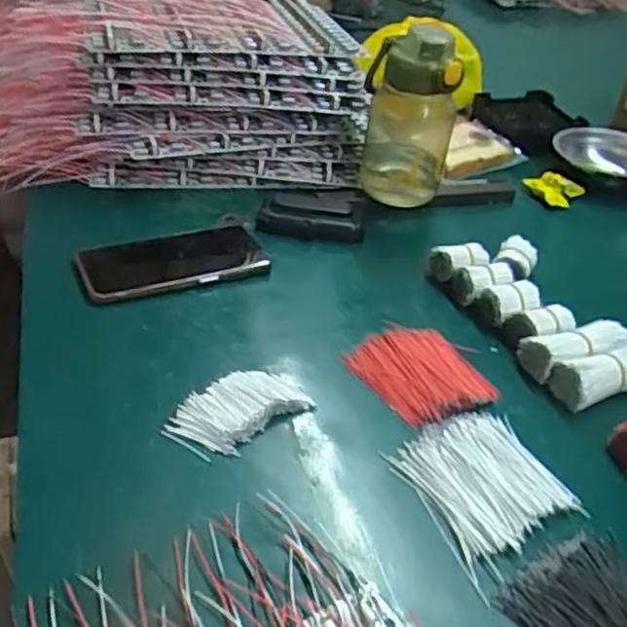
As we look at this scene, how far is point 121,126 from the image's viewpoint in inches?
26.47

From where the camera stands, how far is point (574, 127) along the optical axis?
812 mm

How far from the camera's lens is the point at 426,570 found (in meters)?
0.39

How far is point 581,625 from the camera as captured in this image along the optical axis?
36.3 cm

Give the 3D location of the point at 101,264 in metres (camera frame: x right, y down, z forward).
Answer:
(-0.261, -0.061, 0.814)

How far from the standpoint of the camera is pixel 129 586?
0.36 metres

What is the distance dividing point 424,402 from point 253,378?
0.13 meters

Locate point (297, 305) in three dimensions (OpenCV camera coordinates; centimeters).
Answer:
(-1.4, -0.7, 56.9)

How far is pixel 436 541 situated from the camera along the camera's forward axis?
40.6 cm

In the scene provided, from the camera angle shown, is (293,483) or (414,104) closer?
(293,483)

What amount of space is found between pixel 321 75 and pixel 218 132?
122mm

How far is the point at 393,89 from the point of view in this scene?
638mm

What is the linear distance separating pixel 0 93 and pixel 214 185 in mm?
235

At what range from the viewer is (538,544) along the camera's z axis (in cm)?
40.6

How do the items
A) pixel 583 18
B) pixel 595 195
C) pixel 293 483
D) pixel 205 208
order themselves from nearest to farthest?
pixel 293 483, pixel 205 208, pixel 595 195, pixel 583 18

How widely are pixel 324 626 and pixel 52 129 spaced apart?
1.810ft

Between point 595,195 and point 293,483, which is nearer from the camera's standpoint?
point 293,483

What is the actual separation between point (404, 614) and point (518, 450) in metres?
0.15

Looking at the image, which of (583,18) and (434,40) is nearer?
(434,40)

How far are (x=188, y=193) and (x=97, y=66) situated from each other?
0.495 ft

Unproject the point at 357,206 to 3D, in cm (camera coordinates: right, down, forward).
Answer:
(4.7, -11.3, 69.8)

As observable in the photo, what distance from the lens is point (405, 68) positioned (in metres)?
0.62

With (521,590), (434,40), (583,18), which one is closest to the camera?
(521,590)
